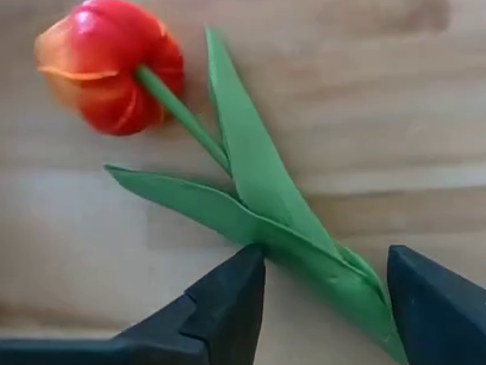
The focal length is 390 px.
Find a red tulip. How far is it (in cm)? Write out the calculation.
Location: (107, 62)
Endpoints: (67, 105), (164, 28)
Size in pixels = sqrt((164 - 67)**2 + (105 - 28)**2) = 124 px
Real size ~ 3.3 cm
Depth = focal length * real size / size in pixels = 390 * 3.3 / 124 = 10.4 cm
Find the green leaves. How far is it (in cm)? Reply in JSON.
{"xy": [257, 184], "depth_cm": 10.8}
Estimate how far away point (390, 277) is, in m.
0.103
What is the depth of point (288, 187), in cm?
10.9
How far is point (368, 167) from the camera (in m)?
0.112
